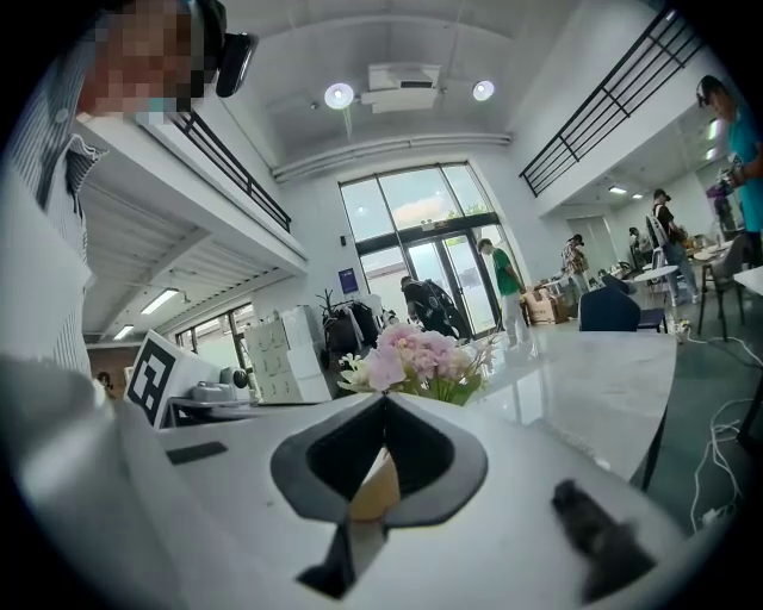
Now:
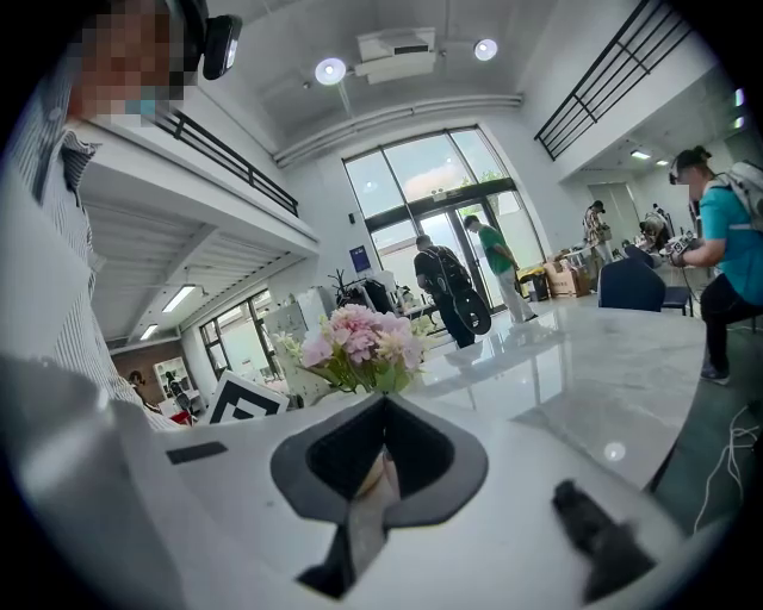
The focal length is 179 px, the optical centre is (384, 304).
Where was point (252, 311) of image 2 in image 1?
[231, 324]
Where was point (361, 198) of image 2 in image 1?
[353, 222]
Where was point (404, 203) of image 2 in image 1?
[394, 230]
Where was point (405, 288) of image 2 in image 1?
[391, 313]
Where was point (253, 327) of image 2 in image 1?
[231, 341]
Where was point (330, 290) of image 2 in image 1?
[317, 309]
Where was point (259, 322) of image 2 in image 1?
[238, 336]
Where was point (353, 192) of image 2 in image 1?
[346, 215]
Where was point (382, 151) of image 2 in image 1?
[377, 179]
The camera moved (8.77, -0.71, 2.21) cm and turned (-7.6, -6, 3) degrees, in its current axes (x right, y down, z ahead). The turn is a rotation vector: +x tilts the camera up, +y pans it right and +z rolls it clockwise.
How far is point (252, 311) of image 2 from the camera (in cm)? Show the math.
Same point in image 1: (231, 324)
Lens distortion: too large to triangulate
Estimated depth ~ 396.0 cm
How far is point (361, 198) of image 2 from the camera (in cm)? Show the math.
Same point in image 1: (353, 222)
Lens distortion: too large to triangulate
Estimated depth ~ 354.2 cm
